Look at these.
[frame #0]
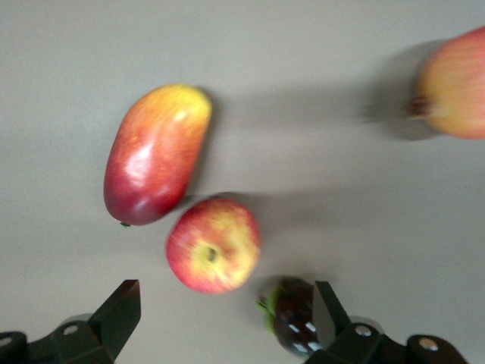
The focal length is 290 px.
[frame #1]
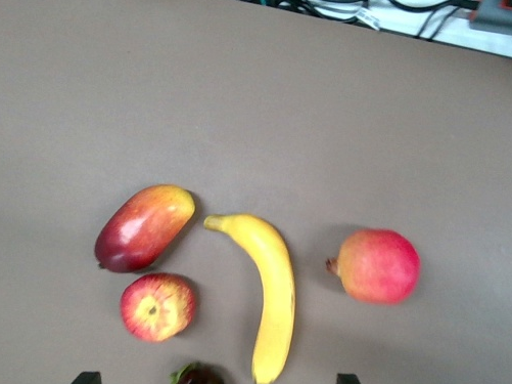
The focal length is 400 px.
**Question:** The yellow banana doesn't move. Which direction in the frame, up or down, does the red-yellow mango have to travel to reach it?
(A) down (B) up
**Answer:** (A) down

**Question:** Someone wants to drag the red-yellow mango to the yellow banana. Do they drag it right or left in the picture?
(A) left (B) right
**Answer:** (B) right

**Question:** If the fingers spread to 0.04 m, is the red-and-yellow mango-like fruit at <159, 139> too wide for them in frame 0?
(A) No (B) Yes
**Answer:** (B) Yes

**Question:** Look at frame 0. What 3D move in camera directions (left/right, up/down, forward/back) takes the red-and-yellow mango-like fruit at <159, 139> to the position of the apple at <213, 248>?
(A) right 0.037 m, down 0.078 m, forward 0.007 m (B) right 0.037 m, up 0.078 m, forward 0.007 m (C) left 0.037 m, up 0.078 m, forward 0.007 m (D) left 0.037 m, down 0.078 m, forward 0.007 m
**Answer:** (A) right 0.037 m, down 0.078 m, forward 0.007 m

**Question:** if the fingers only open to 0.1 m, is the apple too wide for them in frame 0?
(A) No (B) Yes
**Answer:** (A) No

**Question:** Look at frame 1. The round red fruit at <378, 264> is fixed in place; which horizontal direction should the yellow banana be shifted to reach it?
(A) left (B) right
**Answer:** (B) right

